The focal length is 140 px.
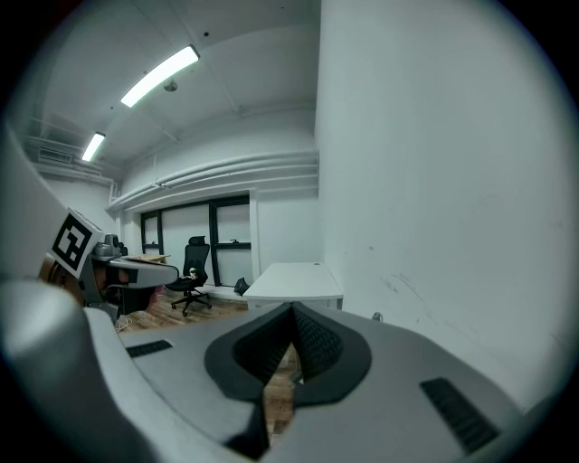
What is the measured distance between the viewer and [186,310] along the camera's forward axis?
5.532 ft

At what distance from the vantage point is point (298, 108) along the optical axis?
1808 mm

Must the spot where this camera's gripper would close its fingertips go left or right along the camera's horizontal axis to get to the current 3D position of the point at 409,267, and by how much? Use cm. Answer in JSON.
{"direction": "right", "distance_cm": 25.2}

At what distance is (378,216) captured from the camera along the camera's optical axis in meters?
0.359

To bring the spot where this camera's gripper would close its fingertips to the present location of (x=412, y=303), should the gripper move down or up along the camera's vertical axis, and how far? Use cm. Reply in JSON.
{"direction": "down", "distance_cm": 8.4}

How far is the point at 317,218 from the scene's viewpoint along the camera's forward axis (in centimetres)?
201.3

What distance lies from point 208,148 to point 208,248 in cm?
178.1

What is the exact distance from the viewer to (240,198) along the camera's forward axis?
92.38 inches

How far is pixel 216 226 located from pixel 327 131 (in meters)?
2.448

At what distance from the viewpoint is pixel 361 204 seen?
47.8 centimetres

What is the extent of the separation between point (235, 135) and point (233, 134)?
4.7cm

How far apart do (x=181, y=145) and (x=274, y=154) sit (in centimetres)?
230.4

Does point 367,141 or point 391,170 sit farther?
point 367,141

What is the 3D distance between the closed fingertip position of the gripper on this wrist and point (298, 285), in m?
0.872

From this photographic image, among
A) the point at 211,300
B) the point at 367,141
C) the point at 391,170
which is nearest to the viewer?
the point at 391,170

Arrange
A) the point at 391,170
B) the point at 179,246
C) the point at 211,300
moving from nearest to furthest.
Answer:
the point at 391,170 → the point at 211,300 → the point at 179,246

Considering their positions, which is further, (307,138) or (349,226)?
(307,138)

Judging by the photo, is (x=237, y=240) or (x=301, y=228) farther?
(x=237, y=240)

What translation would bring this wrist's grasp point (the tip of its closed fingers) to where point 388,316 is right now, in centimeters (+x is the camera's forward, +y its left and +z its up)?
(17.6, -25.8, -15.6)

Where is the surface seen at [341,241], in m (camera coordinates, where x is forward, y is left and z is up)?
(0.779, -0.292, -0.037)

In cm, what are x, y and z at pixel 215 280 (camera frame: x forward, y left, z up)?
(248.2, 153.1, -91.0)

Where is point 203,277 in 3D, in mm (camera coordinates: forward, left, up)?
(1978, 1461, -685)

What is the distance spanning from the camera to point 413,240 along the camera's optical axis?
220mm

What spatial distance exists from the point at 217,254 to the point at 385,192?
2847 mm

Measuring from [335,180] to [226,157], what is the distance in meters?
1.983

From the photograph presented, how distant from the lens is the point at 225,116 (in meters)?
1.921

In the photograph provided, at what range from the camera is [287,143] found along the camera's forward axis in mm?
1871
